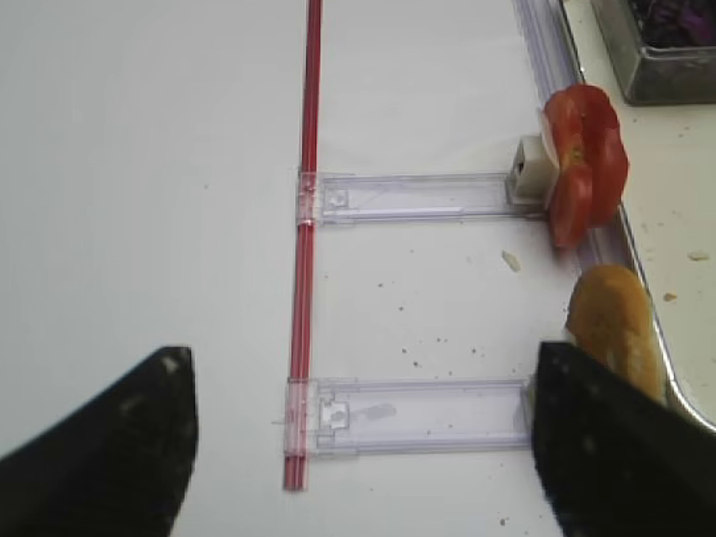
How far is point (595, 226) from where the picture was taken? Answer: About 35.6 cm.
Depth-wise, point (149, 173) or the tray stand tomato slices at pixel (584, 160): which comes first? Answer: The tray stand tomato slices at pixel (584, 160).
Point (123, 135) is how far from the camera? Answer: About 44.3 cm.
Between the tray stand tomato slices at pixel (584, 160) and point (123, 135), what's the distance? Answer: About 30.1 cm.
